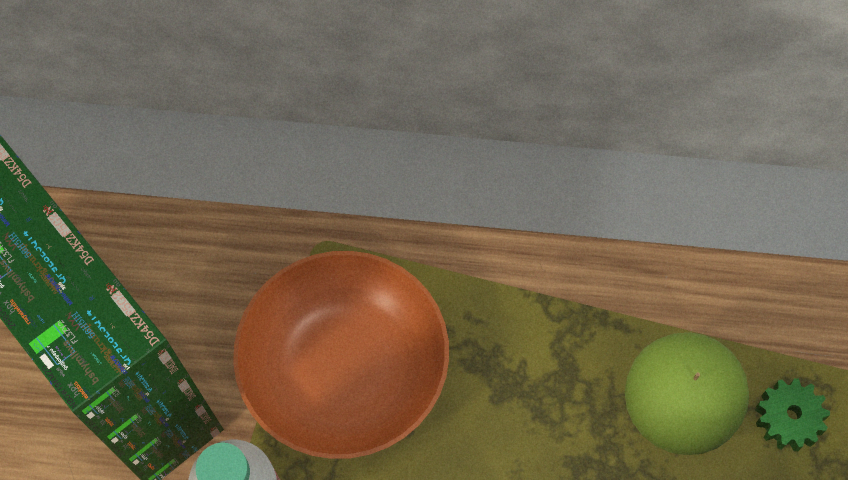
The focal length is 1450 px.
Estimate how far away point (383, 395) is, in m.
0.99
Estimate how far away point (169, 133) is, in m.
1.73
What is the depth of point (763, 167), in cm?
170.2
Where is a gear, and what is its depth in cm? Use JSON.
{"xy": [803, 410], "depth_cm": 97.0}
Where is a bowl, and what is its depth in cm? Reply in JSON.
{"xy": [341, 354], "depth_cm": 100.0}
